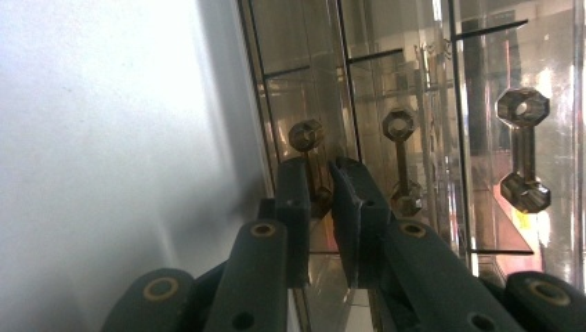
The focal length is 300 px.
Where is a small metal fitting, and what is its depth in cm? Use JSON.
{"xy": [306, 133], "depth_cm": 8.7}
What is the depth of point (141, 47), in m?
0.072
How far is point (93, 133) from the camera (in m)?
0.061
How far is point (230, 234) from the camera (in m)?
0.094
